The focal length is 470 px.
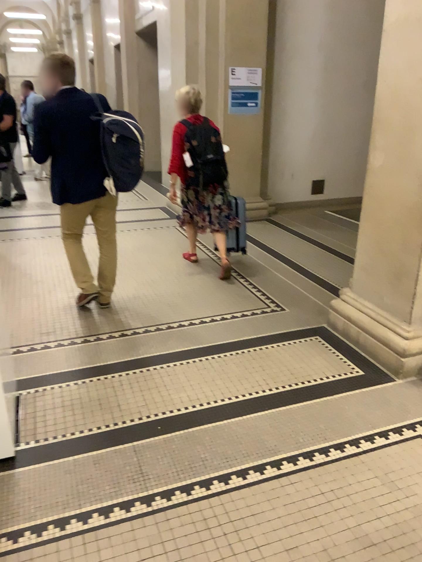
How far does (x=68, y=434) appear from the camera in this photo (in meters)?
2.18

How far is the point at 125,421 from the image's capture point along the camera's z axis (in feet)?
7.47

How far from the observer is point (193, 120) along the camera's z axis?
384cm

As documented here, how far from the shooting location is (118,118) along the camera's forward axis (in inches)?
115

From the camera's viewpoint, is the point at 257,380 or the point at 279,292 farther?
the point at 279,292

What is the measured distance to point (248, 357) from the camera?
2.87 m

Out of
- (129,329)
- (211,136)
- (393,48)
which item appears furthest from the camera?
(211,136)

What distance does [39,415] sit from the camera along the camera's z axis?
90.7 inches

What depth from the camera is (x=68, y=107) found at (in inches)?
116

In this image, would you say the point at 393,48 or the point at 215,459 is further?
the point at 393,48

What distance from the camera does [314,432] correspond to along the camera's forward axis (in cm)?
222

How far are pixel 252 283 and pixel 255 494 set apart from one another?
2293mm

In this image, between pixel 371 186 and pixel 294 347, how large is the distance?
3.57 ft

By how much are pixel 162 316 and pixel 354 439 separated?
1642 millimetres

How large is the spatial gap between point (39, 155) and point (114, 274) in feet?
3.23

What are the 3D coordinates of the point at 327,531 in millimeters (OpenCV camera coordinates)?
(418, 912, 1697)

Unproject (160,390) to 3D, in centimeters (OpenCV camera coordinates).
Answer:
(-28, 60, 253)

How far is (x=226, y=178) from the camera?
14.6 ft

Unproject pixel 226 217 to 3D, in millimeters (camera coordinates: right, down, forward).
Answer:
(126, -540, 4078)

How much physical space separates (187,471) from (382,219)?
5.75 feet

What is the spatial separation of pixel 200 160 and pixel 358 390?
86.9 inches

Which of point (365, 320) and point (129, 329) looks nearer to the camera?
point (365, 320)

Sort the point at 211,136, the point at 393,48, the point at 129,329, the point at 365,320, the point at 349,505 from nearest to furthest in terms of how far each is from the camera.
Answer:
the point at 349,505, the point at 393,48, the point at 365,320, the point at 129,329, the point at 211,136
